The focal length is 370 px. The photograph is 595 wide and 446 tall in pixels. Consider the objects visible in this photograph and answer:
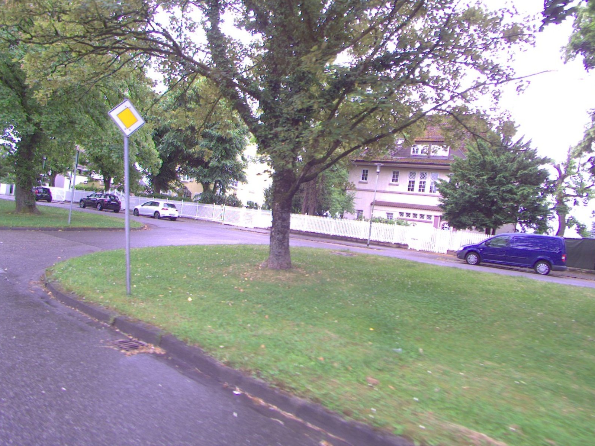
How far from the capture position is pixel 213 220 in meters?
33.9

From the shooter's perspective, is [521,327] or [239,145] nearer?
[521,327]

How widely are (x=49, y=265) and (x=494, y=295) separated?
32.9 feet

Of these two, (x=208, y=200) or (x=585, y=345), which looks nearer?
(x=585, y=345)

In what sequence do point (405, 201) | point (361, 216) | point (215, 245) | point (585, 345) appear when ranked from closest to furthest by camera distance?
1. point (585, 345)
2. point (215, 245)
3. point (361, 216)
4. point (405, 201)

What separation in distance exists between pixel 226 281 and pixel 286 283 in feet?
4.10

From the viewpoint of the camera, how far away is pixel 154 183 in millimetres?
40884

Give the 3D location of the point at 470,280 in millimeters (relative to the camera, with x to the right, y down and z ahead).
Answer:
(4937, 1568, 10163)

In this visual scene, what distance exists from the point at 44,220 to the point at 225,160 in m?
19.2

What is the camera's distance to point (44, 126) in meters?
14.6

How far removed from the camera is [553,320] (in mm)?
6461

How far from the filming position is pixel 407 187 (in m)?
31.9

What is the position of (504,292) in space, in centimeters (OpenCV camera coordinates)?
(506, 164, 867)

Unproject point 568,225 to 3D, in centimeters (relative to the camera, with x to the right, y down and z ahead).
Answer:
(2729, 26, 3538)

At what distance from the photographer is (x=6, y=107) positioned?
13813 mm

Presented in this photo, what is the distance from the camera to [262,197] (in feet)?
175

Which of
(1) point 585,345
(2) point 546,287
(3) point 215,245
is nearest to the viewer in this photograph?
(1) point 585,345

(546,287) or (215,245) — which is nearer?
(546,287)

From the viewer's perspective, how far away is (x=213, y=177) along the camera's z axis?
113 feet

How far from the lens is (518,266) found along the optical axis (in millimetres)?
16635

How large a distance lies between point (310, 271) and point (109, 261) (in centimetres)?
461

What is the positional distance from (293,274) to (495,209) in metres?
17.4

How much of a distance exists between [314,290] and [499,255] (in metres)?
13.4
